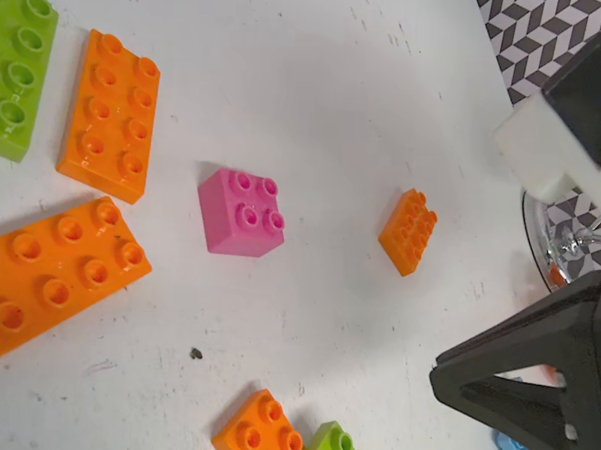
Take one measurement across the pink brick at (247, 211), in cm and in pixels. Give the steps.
Physical span ≈ 3.6 cm
Opposite edges: (203, 219), (277, 206)
Span in the image = √((277 − 203)² + (219 − 206)²) = 75 px
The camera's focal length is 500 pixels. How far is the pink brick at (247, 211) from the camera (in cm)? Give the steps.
Depth = focal length × physical span / span in the image = 500 × 3.6 / 75 = 24.0 cm
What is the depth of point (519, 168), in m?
0.171
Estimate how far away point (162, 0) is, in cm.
25.9
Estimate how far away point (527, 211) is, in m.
0.555
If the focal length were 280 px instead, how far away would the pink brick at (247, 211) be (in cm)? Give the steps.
Depth = focal length × physical span / span in the image = 280 × 3.6 / 75 = 13.4 cm
